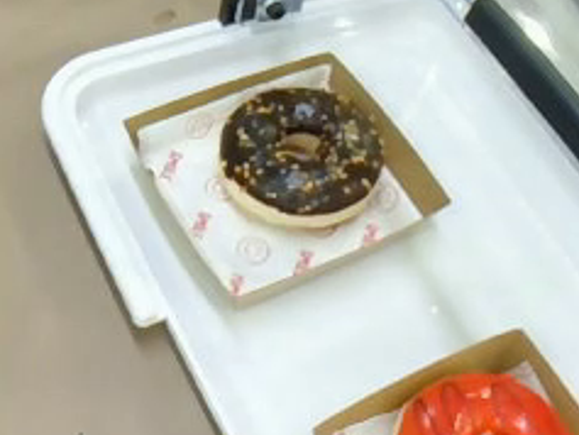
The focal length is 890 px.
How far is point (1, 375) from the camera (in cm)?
42.3
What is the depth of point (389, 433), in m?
0.423
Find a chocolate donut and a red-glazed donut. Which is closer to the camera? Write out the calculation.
Chocolate donut: pixel (301, 145), depth ≈ 49.7 cm
Red-glazed donut: pixel (475, 414), depth ≈ 41.3 cm
Depths: 41.3 < 49.7
Closer: red-glazed donut
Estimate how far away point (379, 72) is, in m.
0.569
